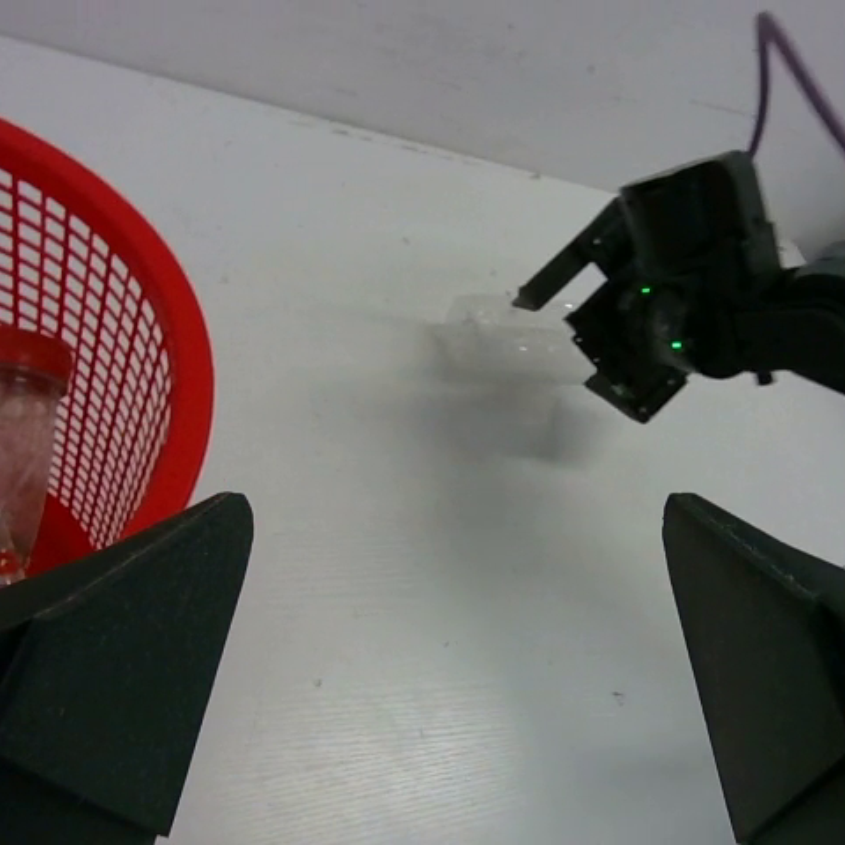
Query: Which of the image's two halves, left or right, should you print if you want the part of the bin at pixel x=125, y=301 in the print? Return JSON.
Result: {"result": "left"}
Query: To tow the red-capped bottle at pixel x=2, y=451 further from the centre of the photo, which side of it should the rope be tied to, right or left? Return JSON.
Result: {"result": "left"}
